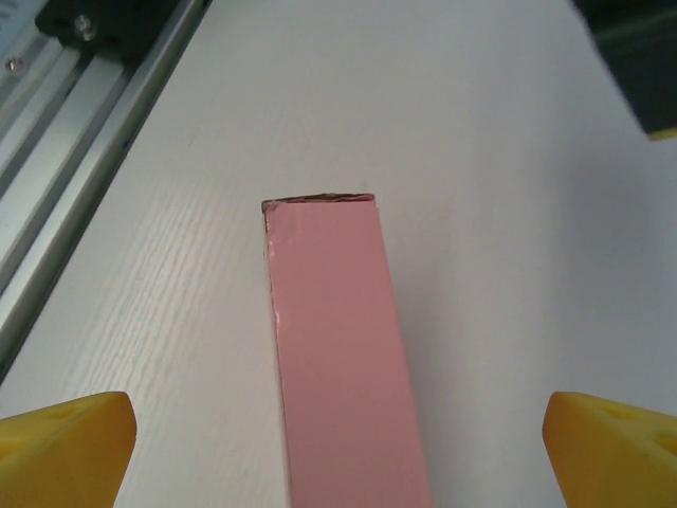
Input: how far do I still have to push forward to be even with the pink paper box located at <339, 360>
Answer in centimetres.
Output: 3.2
